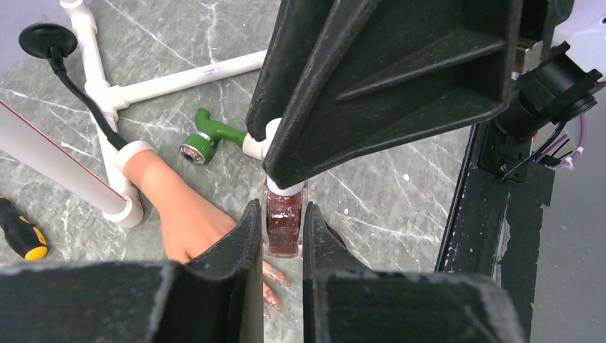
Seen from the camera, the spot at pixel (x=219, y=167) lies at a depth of forty-four centimetres.
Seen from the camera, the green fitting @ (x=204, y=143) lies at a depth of forty-two centimetres.
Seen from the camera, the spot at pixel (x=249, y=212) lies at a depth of thirteen centimetres.
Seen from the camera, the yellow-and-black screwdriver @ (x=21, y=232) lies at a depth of thirty-six centimetres.
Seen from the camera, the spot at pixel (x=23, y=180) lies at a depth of forty-one centimetres.
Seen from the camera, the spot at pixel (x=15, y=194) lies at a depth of forty centimetres.
